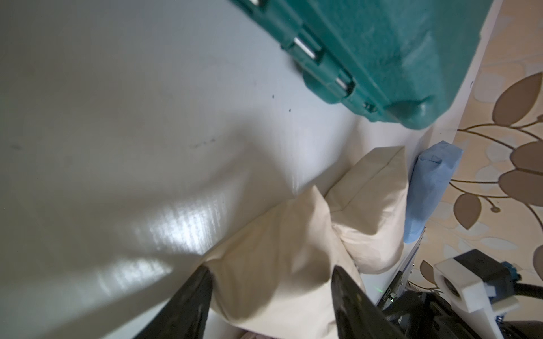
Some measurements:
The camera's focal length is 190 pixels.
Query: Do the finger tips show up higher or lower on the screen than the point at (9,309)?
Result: In the camera image, the finger tips appear higher than the point at (9,309).
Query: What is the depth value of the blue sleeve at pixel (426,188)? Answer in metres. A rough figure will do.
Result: That's 0.29m.
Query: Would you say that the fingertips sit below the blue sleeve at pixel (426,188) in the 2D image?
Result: Yes.
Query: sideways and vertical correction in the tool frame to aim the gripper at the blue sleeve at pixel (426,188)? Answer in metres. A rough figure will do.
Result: Move the gripper 0.24m right and 0.07m down.
